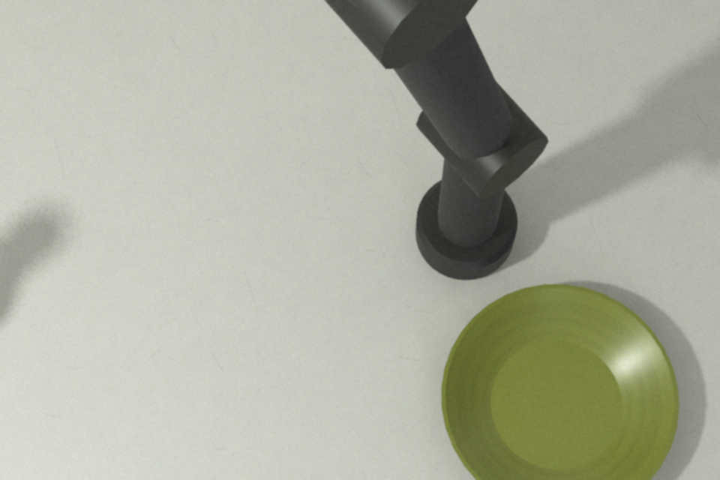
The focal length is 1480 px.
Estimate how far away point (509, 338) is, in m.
1.06
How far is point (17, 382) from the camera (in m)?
1.06
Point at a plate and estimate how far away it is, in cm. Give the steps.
Pixel: (559, 389)
Edge pixels: (442, 382), (676, 382)
Size in pixels = 676 - 442 = 234 px
Actual size ≈ 16.3 cm
Distance from the camera = focal length * actual size / size in pixels = 1480 * 16.3 / 234 = 103.1 cm
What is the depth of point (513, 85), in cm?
113.3
